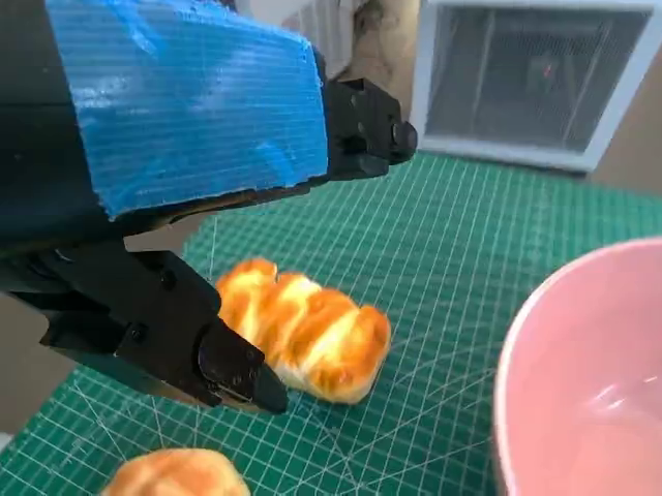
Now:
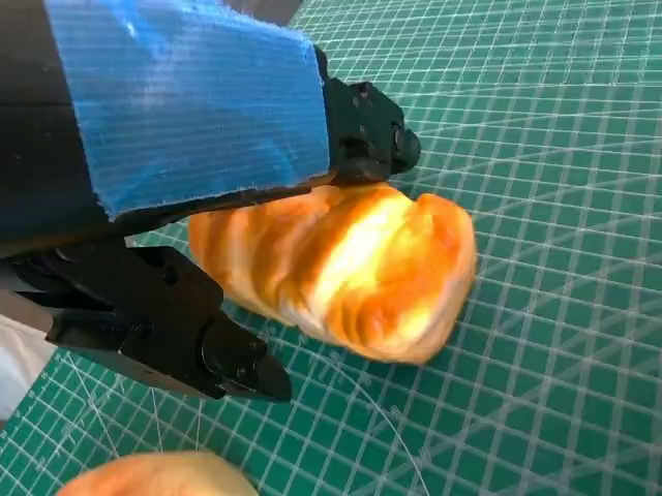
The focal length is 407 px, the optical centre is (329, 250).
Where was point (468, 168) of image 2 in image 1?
[385, 282]
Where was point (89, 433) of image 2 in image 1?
[99, 445]
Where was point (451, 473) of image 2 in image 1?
[365, 465]
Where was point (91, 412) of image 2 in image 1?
[100, 429]
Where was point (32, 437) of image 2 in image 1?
[42, 449]
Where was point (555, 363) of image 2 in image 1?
[425, 403]
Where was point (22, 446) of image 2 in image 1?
[32, 456]
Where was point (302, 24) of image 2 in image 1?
hidden
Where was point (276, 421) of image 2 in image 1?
[255, 435]
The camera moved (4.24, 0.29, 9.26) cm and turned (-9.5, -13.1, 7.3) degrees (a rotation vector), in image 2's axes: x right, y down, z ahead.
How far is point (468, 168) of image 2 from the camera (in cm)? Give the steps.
Same point in image 1: (385, 282)
Lens distortion: small
Corrected for the turn = (385, 282) rotated by (9.5, 13.1, -7.3) degrees = (484, 200)
Disparity in y = 200 − 168 = 32 px
Pixels from centre = 200 − 250 = -50 px
Depth = (focal length × move down − pixels from centre × move ahead) ÷ disparity = (407 × 0.29 − (-50) × 9.26) ÷ 32 = (118.03 − (-463)) ÷ 32 = 581.03 ÷ 32 = 18.2 cm
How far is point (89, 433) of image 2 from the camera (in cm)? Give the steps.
Same point in image 1: (99, 445)
Lens distortion: small
Corrected for the turn = (99, 445) rotated by (9.5, 13.1, -7.3) degrees = (237, 373)
Disparity in x = 237 − 89 = 148 px
Pixels from centre = 237 − 329 = -92 px
Depth = (focal length × move right − pixels from centre × move ahead) ÷ disparity = (407 × 4.24 − (-92) × 9.26) ÷ 148 = (1725.68 − (-851.92)) ÷ 148 = 2577.6 ÷ 148 = 17.4 cm
